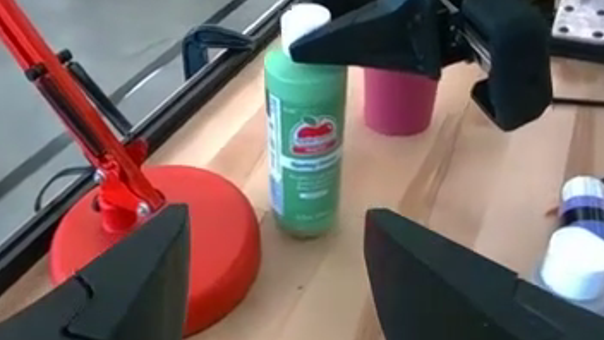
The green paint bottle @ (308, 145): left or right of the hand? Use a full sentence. The lateral correction needed for the green paint bottle @ (308, 145) is to the right.
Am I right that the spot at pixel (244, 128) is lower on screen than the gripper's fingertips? No.
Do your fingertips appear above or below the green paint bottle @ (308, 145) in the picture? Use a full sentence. In the picture, the fingertips are below the green paint bottle @ (308, 145).
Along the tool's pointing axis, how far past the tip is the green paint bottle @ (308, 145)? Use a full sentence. The remaining forward travel before the fingers are even with the green paint bottle @ (308, 145) is 22.4 cm.
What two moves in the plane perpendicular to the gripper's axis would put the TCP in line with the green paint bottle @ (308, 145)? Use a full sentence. It's 3.8 cm right and 6.9 cm down in the gripper's frame.
